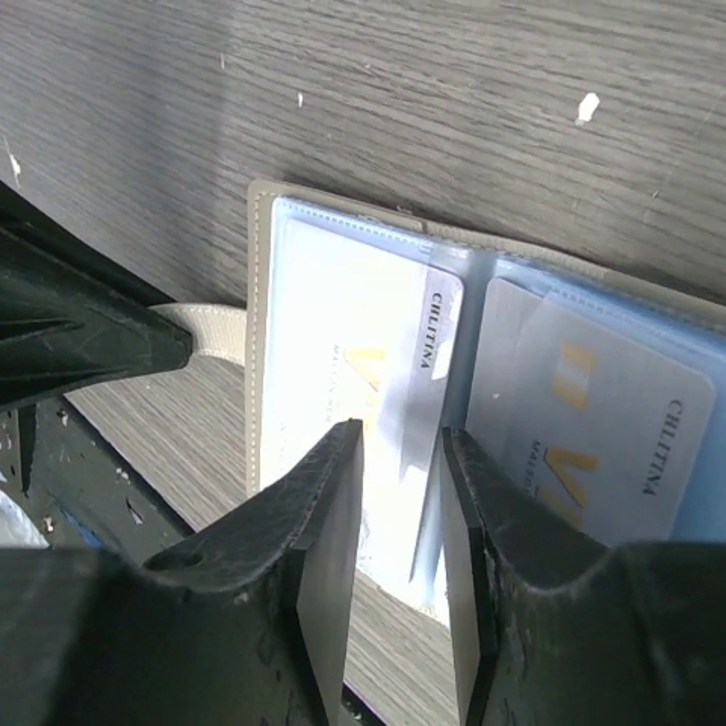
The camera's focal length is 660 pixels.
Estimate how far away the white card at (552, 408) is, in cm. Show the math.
Real size ~ 4.5 cm
Edges: (476, 372), (688, 475)
Size in pixels = sqrt((688 - 476)**2 + (475 - 372)**2) = 236 px
Depth = focal length * real size / size in pixels = 660 * 4.5 / 236 = 12.6 cm
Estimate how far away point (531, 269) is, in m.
0.128
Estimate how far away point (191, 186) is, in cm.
21.0
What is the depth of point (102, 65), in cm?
22.8
